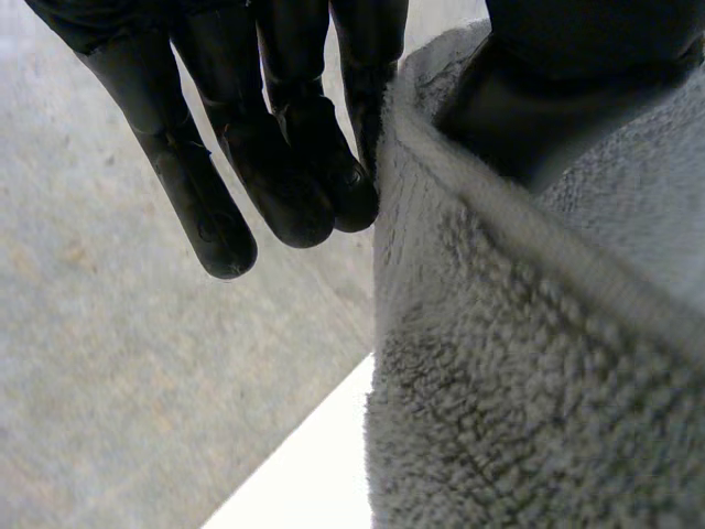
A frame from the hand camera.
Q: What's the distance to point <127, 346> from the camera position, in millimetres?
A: 603 millimetres
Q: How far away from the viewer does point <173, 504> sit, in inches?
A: 23.6 inches
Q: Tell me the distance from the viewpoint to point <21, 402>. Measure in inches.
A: 21.5 inches
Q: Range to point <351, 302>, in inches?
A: 29.4 inches
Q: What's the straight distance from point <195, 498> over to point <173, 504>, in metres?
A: 0.029 metres
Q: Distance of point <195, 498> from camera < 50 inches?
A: yes
